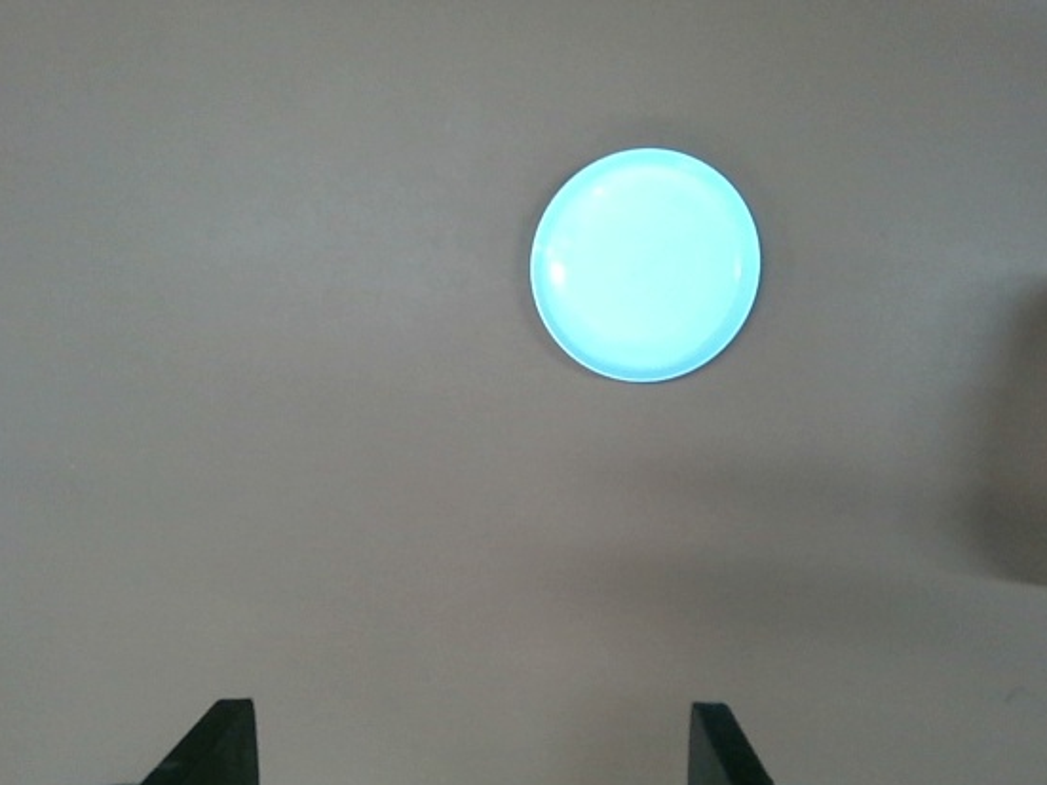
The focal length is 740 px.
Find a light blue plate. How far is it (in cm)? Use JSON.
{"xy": [647, 255], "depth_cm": 61.1}
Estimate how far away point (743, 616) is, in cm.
66.2
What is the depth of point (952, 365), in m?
0.612
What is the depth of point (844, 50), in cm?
58.0
